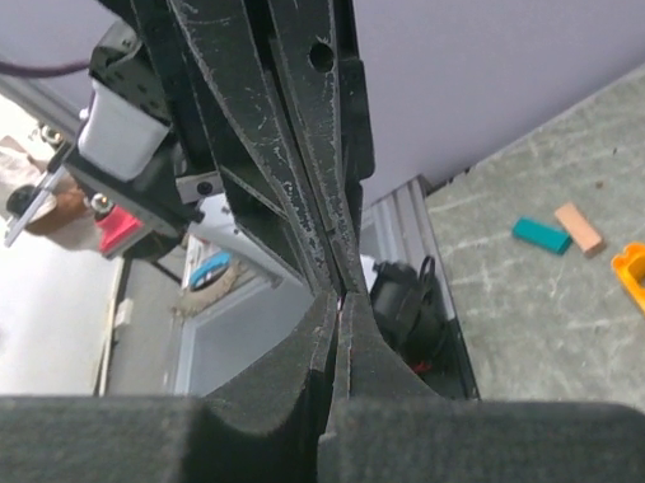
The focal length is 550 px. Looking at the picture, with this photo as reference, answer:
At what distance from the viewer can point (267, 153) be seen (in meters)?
0.165

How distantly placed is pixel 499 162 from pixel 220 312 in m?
0.574

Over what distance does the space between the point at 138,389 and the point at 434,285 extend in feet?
7.186

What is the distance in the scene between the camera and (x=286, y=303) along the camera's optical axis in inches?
36.66

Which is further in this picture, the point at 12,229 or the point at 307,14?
the point at 12,229

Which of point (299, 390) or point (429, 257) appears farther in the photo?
point (429, 257)

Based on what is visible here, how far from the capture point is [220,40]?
0.165 m

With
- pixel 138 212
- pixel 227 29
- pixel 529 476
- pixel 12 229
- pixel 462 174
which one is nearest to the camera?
pixel 529 476

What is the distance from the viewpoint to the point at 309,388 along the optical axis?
82 millimetres

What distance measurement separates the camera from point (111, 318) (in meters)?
3.131

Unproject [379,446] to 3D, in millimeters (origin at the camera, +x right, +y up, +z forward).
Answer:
(3, -12, 32)

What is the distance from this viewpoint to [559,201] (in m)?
0.684

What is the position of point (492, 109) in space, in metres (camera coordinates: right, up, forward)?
(0.251, 0.193, 0.791)

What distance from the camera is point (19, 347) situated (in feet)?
8.594

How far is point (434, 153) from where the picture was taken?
841 mm

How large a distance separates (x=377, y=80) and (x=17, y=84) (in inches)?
17.79

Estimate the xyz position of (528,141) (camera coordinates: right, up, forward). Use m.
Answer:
(0.298, 0.144, 0.775)

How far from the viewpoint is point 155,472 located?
0.032 meters

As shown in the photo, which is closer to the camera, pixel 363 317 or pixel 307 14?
pixel 363 317

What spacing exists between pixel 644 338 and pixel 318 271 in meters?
0.492

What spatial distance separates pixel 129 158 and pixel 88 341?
9.082ft

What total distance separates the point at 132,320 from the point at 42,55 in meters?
2.510

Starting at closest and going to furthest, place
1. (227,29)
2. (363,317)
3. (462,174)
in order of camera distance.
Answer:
(363,317)
(227,29)
(462,174)
